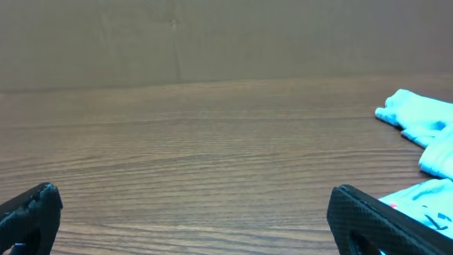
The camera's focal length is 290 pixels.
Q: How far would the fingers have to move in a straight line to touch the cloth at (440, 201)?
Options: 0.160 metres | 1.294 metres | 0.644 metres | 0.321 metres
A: 0.321 metres
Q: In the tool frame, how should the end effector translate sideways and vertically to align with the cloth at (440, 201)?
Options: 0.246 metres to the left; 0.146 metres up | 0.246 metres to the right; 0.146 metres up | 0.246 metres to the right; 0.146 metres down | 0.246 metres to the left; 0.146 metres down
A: 0.246 metres to the right; 0.146 metres down
